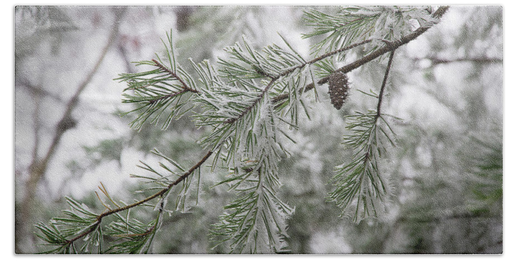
Question: How far does the camera sit from the pine branch located at (248, 84)?
Answer: The depth is 64.6 cm.

Question: If you stretched a string from pixel (110, 136) straight to the pine branch located at (248, 84), how long would it be?
Answer: Around 30.5 cm.

Question: Which one is more in the foreground, pixel (110, 136) or pixel (373, 132)?
Answer: Pixel (373, 132) sits closer.

Question: Which is further into the scene, pixel (311, 187) or pixel (352, 36)?
Answer: My answer is pixel (311, 187).

Question: Need depth of the small pine cone located at (338, 88) from the camera.
Answer: It's about 76.1 cm away.

